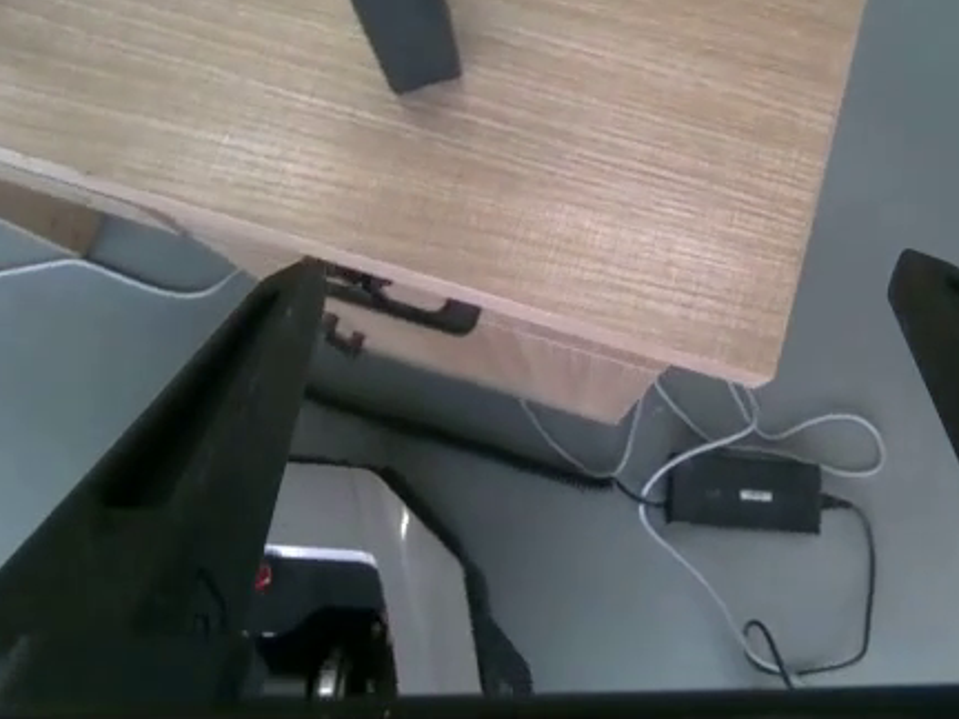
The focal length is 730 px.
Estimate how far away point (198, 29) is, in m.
0.336
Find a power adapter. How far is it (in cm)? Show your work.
Location: (733, 489)
Edge pixels: (668, 485), (821, 497)
Size in the image = √((821 - 668)² + (497 - 485)²) = 153 px
True size ≈ 20.6 cm
Depth = focal length × true size / size in the image = 730 × 20.6 / 153 = 98.3 cm
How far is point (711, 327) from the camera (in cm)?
30.4
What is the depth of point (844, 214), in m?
1.093
